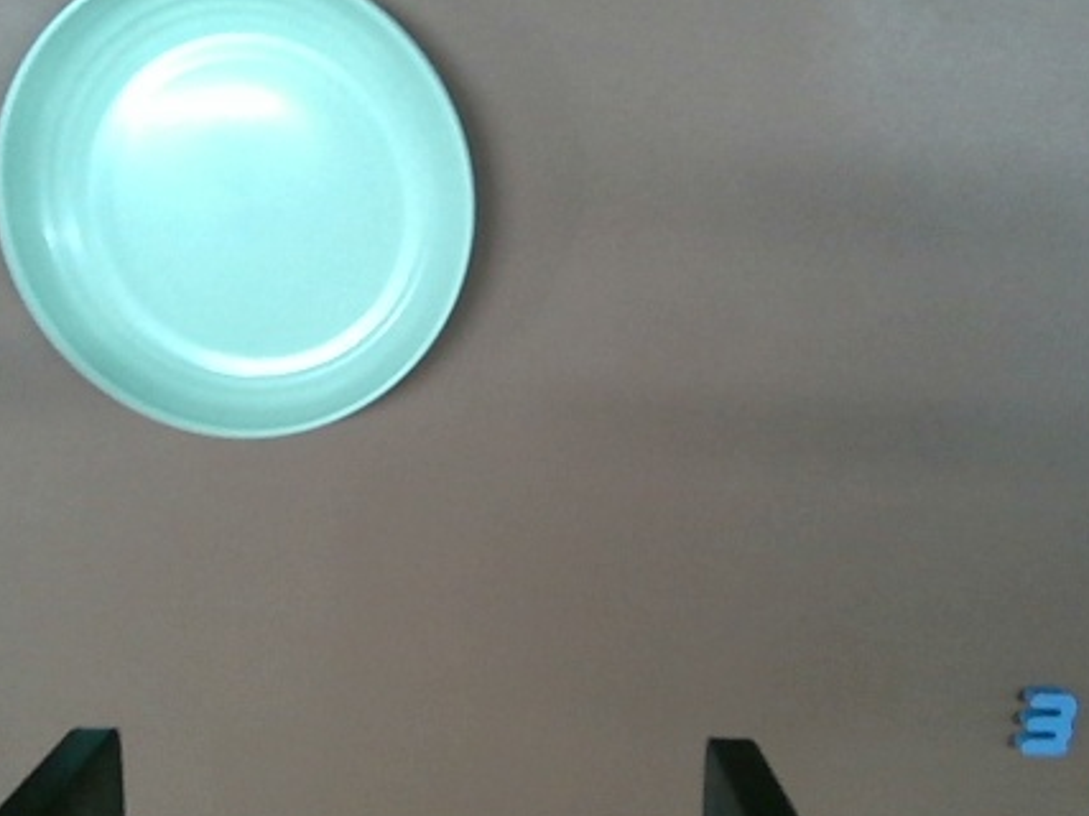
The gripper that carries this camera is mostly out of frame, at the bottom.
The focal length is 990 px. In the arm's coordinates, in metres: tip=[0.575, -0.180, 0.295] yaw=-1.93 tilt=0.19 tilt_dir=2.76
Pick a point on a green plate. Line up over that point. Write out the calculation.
Green plate: at (233, 189)
Going straight down, the gripper lands at: (457, 367)
Error right in the picture ≈ -0.096 m
Error up in the picture ≈ 0.082 m
Picture right, in the arm's axes = (cos(yaw), sin(yaw)) = (cos(-1.93), sin(-1.93)) = (-0.352, -0.936)
Picture up, in the arm's axes = (-sin(yaw), cos(yaw)) = (0.936, -0.352)
Move = error right * picture right + error up * picture up = -0.096 * (-0.352, -0.936) + 0.082 * (0.936, -0.352) = (0.111, 0.061) m
Goal = tip + move = (0.575, -0.180) + (0.111, 0.061) = (0.686, -0.119) m
Distance to move = sqrt(0.111^2 + 0.061^2) = 0.127 m
Lined up before moving (within 0.02 m)? 0.127 >= 0.02, so no
